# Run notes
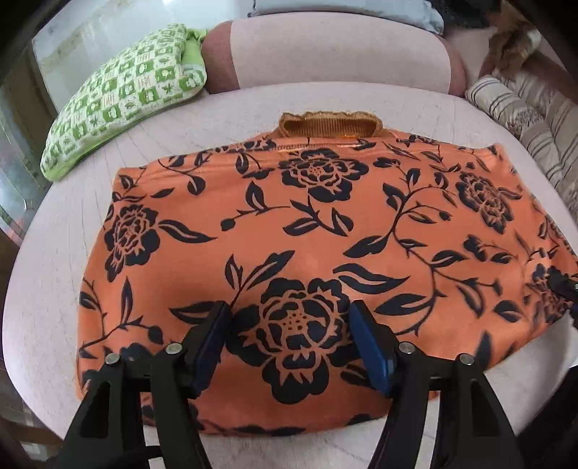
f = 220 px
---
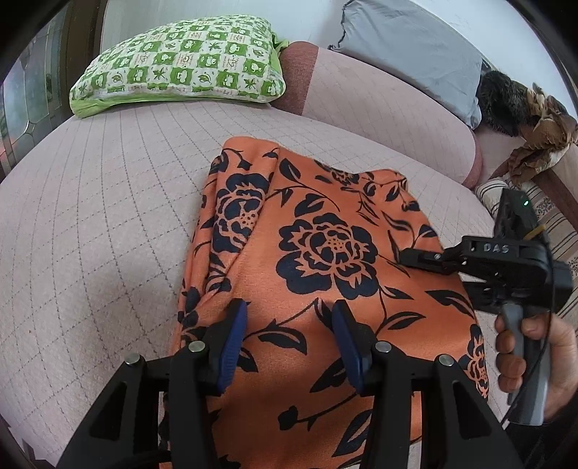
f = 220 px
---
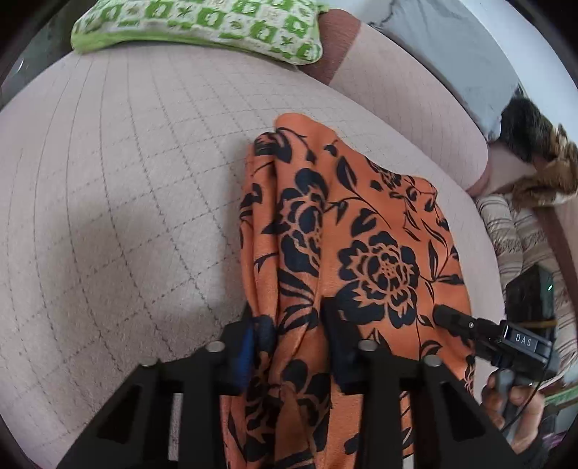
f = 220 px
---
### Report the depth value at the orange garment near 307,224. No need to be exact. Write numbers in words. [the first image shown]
Six inches

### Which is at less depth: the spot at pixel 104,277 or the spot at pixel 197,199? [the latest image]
The spot at pixel 104,277

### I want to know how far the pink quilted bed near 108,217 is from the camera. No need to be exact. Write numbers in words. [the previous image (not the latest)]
Six inches

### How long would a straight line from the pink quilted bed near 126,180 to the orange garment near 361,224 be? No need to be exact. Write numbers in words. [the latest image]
Seven inches

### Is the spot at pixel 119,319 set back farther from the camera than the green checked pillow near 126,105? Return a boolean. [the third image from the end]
False

